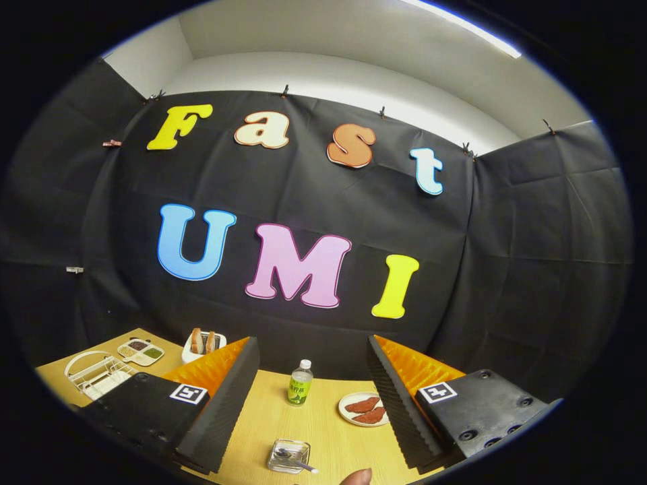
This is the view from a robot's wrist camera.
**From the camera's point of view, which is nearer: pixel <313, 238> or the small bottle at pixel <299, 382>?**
the small bottle at pixel <299, 382>

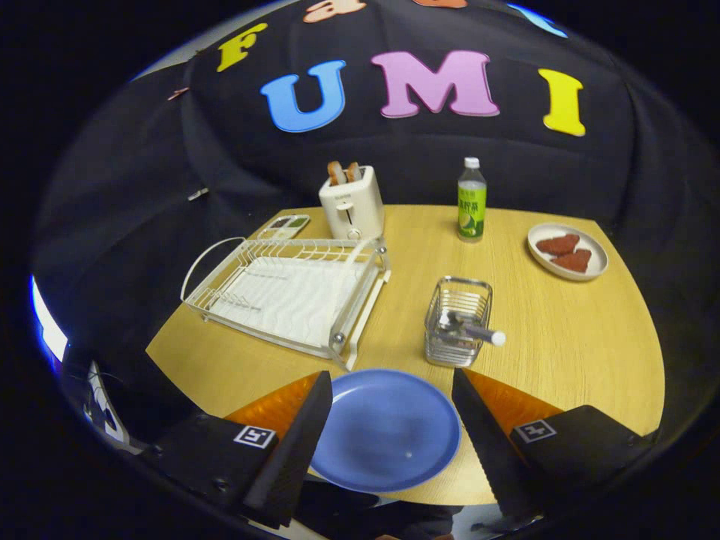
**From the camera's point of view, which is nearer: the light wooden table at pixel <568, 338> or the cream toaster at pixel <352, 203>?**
the light wooden table

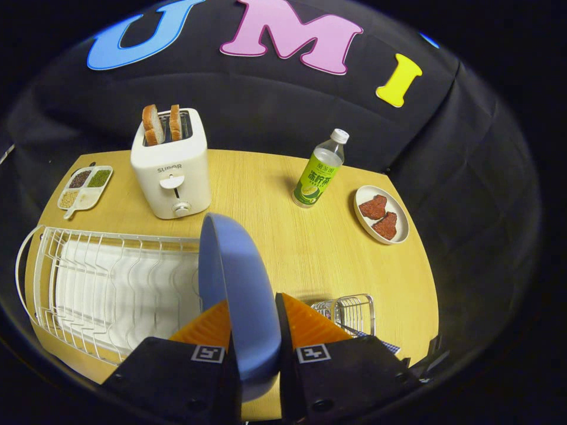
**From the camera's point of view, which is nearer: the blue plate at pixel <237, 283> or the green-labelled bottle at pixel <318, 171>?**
the blue plate

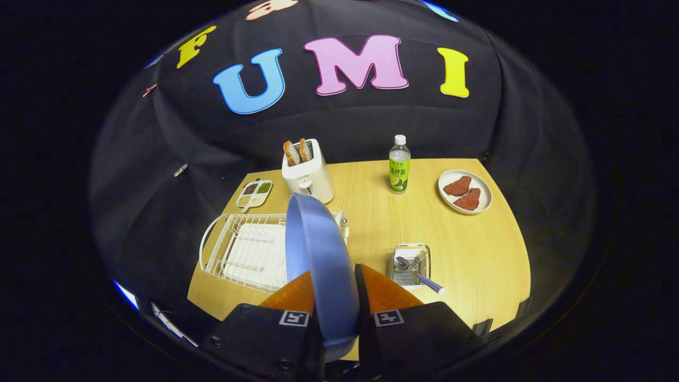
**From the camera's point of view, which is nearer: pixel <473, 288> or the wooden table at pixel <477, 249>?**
pixel <473, 288>

